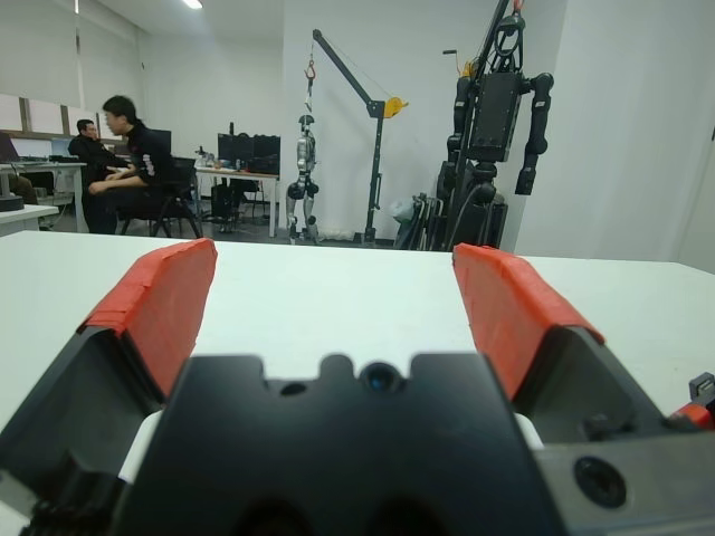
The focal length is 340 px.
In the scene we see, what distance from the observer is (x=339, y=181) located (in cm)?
289.9

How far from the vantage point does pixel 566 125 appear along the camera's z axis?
1.938 m

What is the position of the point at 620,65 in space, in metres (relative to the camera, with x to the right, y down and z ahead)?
(1.579, -1.198, 1.809)

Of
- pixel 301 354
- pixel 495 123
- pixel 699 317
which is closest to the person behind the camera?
pixel 301 354

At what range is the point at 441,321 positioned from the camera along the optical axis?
402mm

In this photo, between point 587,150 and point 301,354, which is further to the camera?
point 587,150

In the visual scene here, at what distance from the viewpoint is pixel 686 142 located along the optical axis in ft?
6.125

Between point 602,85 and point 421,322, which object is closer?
point 421,322

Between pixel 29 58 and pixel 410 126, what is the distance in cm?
387.7

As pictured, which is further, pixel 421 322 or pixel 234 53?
pixel 234 53

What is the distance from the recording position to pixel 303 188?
2698 mm

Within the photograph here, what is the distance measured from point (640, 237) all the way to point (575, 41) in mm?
1214

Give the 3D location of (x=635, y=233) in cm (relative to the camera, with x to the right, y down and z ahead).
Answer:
(184.9, -29.1, 205.3)

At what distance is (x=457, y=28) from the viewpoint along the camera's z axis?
2.514 m

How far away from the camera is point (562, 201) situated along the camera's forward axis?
2.067 meters

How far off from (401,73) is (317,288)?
9.039 ft

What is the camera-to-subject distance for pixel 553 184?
2044 mm

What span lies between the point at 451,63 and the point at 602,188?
4.749 feet

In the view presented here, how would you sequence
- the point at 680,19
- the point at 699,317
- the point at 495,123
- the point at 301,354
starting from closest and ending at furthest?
the point at 301,354 → the point at 699,317 → the point at 495,123 → the point at 680,19

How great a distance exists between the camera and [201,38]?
3.943 metres

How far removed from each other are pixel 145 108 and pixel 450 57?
3732mm

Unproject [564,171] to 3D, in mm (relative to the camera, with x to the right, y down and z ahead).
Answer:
(1375, -660, 2013)

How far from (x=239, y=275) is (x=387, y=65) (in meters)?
2.736
